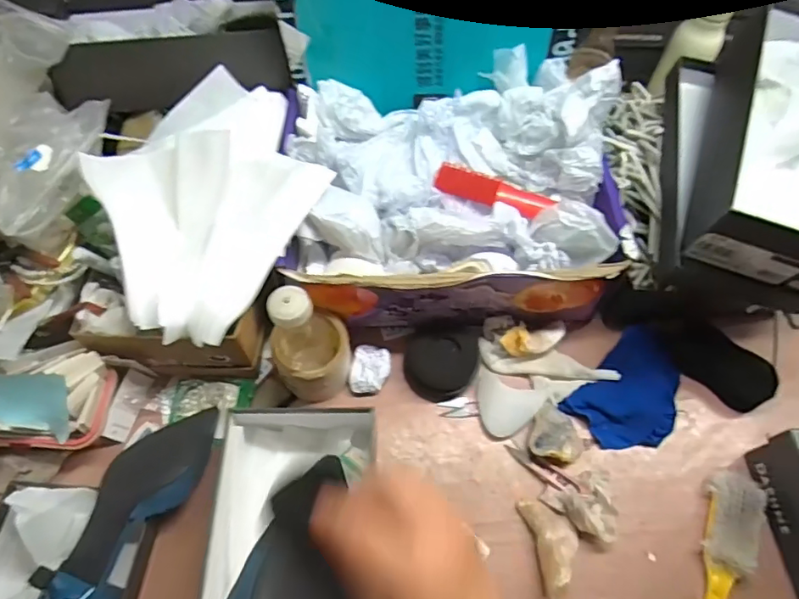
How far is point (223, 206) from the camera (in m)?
0.58
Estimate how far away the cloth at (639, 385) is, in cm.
64.6
